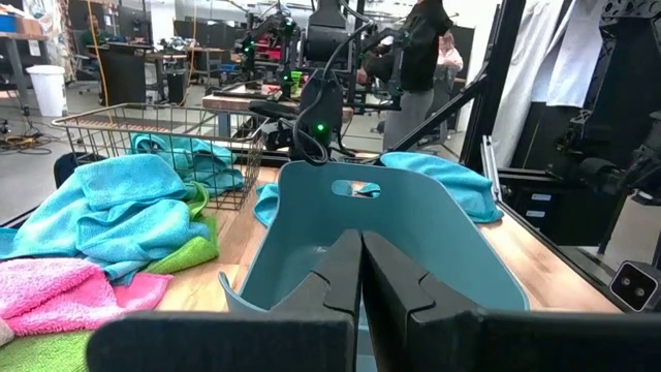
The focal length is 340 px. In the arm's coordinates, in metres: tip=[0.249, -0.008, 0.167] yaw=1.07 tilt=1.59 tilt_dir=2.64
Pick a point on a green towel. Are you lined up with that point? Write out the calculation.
Green towel: pixel (49, 352)
Spot straight below the gripper: below the image
Gap right in the image: about -0.198 m
Gap up in the image: about 0.082 m
Image right, in the arm's axes = (cos(yaw), sin(yaw)) = (cos(1.07), sin(1.07)) = (0.480, 0.877)
Image up, in the arm's axes = (-sin(yaw), cos(yaw)) = (-0.877, 0.480)
Move = gap right * image right + gap up * image up = -0.198 * (0.480, 0.877) + 0.082 * (-0.877, 0.480) = (-0.167, -0.134) m
Goal = tip + move = (0.249, -0.008) + (-0.167, -0.134) = (0.082, -0.142) m
Distance to move = sqrt((-0.167)^2 + (-0.134)^2) = 0.214 m
Lined up (within 0.02 m)? 0.214 >= 0.02, so no
